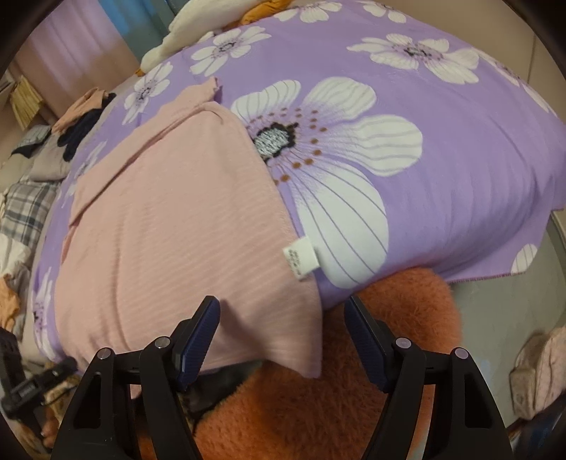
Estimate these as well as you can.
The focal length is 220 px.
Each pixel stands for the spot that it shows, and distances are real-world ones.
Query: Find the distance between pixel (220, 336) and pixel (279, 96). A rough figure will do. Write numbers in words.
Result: nine inches
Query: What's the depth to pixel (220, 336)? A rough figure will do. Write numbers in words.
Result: five inches
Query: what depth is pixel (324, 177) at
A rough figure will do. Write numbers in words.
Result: five inches
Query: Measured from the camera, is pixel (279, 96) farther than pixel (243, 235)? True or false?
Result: true
